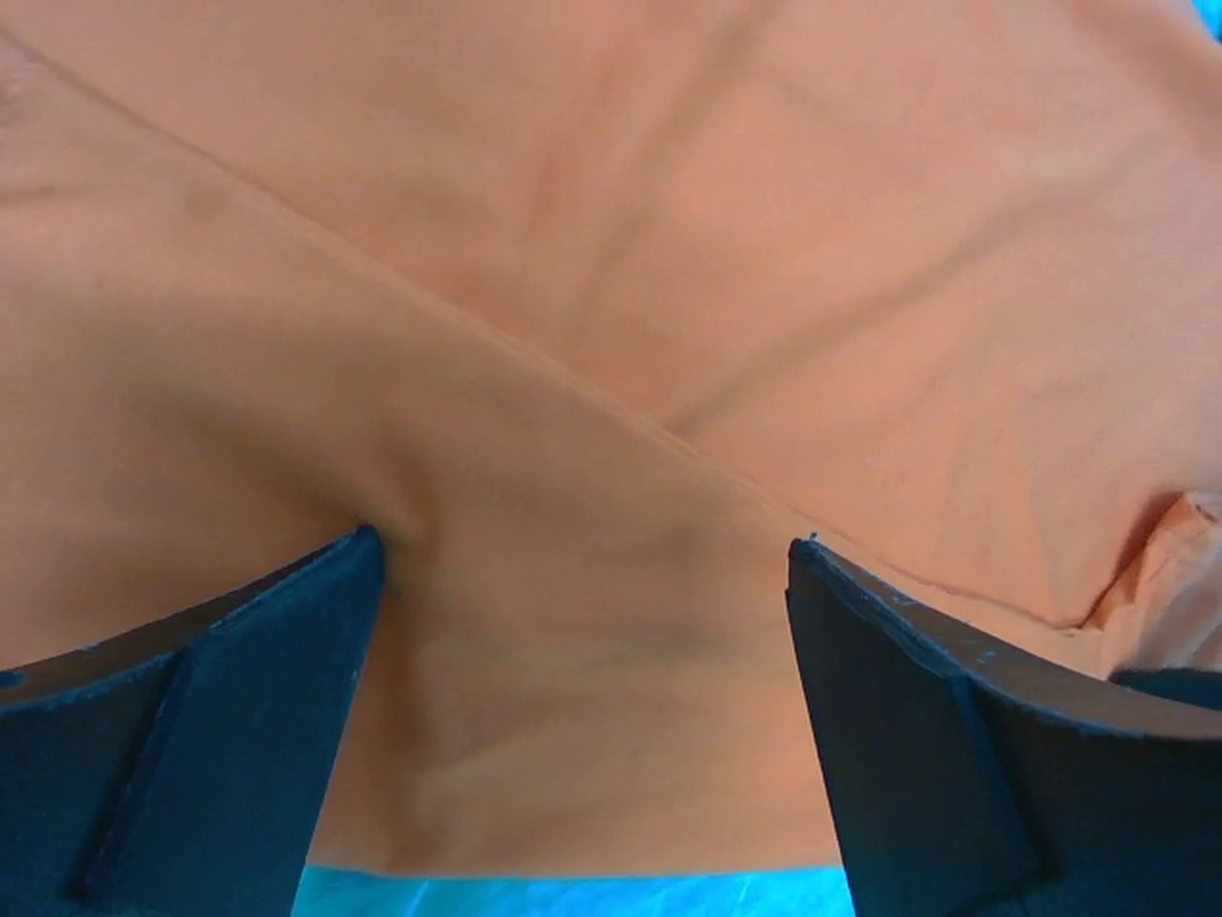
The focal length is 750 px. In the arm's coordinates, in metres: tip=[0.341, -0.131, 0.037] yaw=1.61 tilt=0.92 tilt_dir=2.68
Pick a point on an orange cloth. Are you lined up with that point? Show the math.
Orange cloth: pixel (604, 300)
Spot straight below the gripper: (524, 530)
Gap right in the picture: about 0.020 m
Gap up in the picture: about 0.052 m
Picture right, in the arm's axes = (cos(yaw), sin(yaw)) = (cos(1.61), sin(1.61)) = (-0.039, 0.999)
Picture up, in the arm's axes = (-sin(yaw), cos(yaw)) = (-0.999, -0.039)
Move = gap right * picture right + gap up * picture up = 0.020 * (-0.039, 0.999) + 0.052 * (-0.999, -0.039) = (-0.053, 0.018) m
Goal = tip + move = (0.341, -0.131) + (-0.053, 0.018) = (0.288, -0.113) m
Distance to move = sqrt((-0.053)^2 + 0.018^2) = 0.056 m
Lined up (within 0.02 m)? 0.056 >= 0.02, so no
